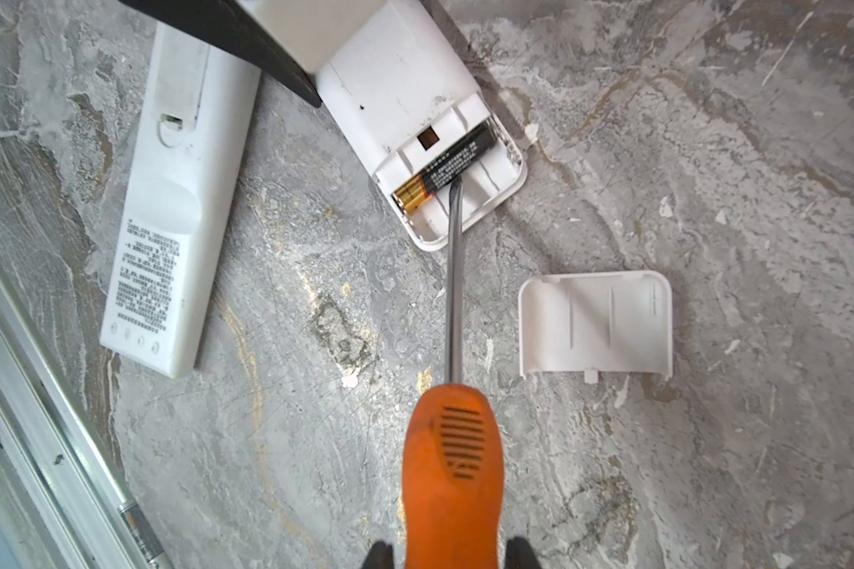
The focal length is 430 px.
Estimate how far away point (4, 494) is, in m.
0.256
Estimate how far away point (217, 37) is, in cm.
14.0
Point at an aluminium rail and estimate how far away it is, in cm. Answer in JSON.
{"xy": [50, 419], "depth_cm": 24.9}
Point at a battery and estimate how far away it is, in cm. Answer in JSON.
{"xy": [445, 168], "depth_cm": 17.1}
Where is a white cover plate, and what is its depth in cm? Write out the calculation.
Pixel: (595, 323)
Opposite edges: (519, 331), (673, 324)
Apparent size = sqrt((673 - 519)^2 + (331 - 324)^2) = 154 px
Real size ≈ 5.8 cm
Distance from the camera = focal length * real size / apparent size = 430 * 5.8 / 154 = 16.2 cm
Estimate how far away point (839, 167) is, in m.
0.152
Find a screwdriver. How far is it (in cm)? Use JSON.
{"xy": [452, 474], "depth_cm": 8.7}
